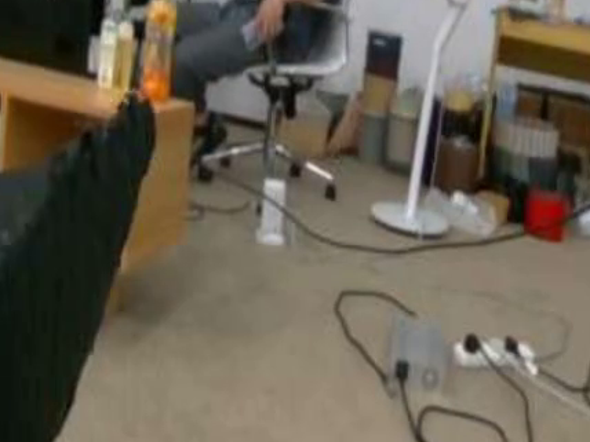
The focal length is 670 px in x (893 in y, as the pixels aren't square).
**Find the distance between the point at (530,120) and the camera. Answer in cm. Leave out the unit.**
349.1

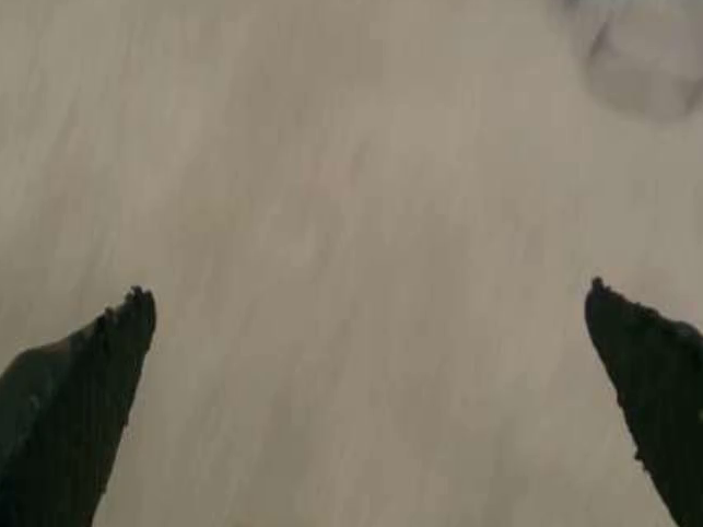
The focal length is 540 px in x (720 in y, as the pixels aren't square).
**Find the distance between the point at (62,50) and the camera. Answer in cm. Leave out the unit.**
87.1

